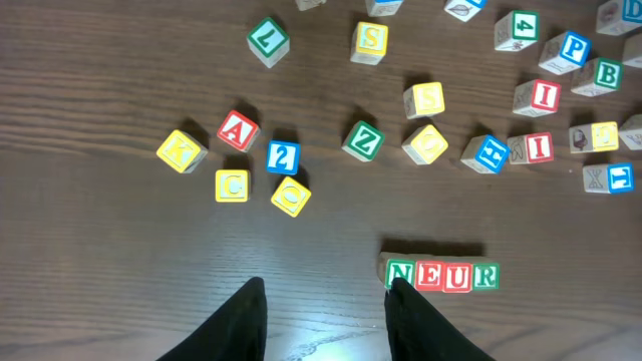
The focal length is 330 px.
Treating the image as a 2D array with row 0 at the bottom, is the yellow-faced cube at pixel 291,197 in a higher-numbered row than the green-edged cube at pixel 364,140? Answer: no
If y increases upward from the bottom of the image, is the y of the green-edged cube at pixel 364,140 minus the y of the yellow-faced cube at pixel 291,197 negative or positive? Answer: positive
